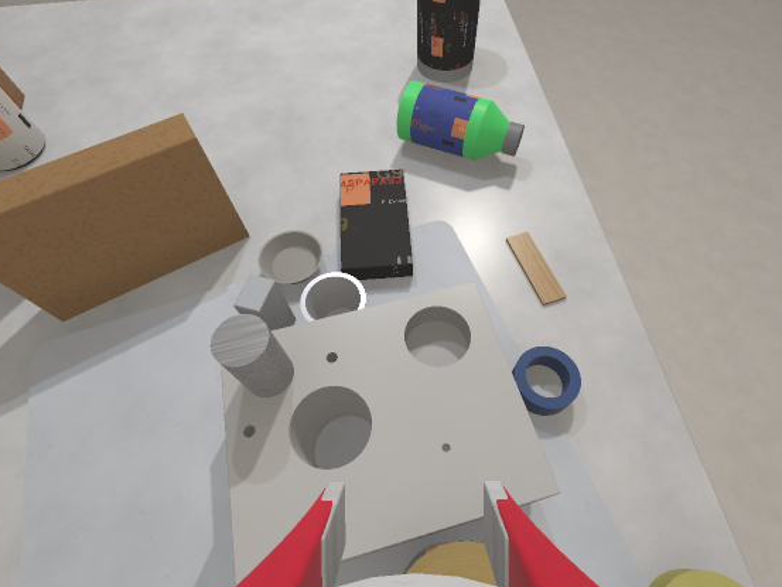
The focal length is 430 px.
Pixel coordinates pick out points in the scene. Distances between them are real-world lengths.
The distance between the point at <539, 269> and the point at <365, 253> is 15 centimetres.
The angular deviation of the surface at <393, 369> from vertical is 90 deg.
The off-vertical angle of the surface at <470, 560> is 89 deg.
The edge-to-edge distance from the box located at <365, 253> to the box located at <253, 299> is 5 centimetres.
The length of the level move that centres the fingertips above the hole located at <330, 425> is 7 centimetres.
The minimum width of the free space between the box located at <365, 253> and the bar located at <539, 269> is 9 centimetres.
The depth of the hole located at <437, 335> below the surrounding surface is 2 centimetres.
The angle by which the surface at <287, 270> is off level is 0 deg.
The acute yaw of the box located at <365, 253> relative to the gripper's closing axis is 86 deg.
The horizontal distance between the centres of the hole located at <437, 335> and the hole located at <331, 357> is 7 centimetres.
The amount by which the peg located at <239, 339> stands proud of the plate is 5 centimetres.
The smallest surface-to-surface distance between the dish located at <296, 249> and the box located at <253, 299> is 2 centimetres.
